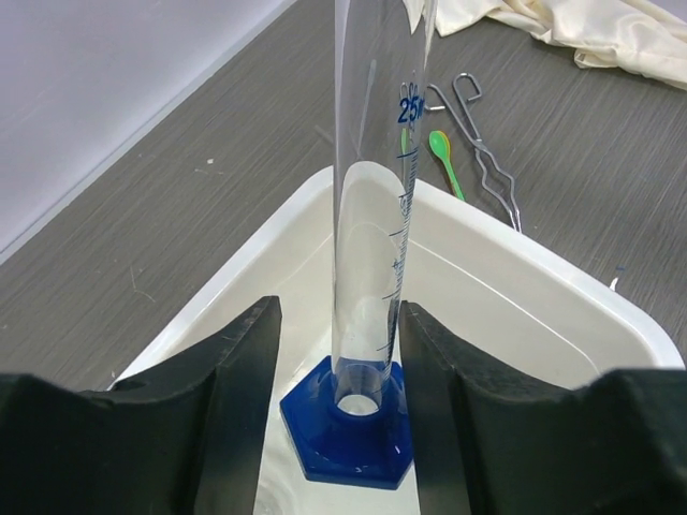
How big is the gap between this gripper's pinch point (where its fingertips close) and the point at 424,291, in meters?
0.21

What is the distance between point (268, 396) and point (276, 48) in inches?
22.49

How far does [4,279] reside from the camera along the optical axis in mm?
471

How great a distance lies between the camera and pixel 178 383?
7.4cm

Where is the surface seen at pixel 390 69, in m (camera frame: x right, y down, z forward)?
(0.010, -0.040, 0.089)

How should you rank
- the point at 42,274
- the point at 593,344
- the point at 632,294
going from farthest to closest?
the point at 42,274 → the point at 632,294 → the point at 593,344

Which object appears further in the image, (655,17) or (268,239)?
(655,17)

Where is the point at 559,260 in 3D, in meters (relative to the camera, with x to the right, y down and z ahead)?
(0.117, 0.001, 0.227)

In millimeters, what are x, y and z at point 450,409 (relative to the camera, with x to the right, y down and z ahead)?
(20, 28, 78)

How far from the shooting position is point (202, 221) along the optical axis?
0.48 m

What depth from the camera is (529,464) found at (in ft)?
0.17

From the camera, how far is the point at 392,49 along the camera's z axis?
87 millimetres

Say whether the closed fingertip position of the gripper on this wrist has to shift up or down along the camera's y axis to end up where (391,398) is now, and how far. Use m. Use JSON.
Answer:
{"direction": "down", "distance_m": 0.031}

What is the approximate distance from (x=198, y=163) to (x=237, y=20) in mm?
249

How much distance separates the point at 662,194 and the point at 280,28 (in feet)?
1.74

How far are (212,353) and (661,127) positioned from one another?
0.56 metres

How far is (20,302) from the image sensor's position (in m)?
0.46

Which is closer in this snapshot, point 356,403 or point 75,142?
point 356,403

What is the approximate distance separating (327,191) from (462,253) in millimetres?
93

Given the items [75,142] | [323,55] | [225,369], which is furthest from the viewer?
[323,55]

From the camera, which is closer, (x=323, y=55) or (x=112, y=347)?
(x=112, y=347)

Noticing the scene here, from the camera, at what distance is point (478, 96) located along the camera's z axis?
0.51 meters

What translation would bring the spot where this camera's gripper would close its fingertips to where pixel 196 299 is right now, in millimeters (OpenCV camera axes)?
(-81, 6, 89)

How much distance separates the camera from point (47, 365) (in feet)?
1.38

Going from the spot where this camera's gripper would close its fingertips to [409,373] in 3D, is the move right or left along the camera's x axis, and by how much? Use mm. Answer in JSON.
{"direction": "right", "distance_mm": 22}

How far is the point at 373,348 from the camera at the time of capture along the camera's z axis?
13.1 cm

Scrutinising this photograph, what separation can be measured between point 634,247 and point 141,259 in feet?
1.69
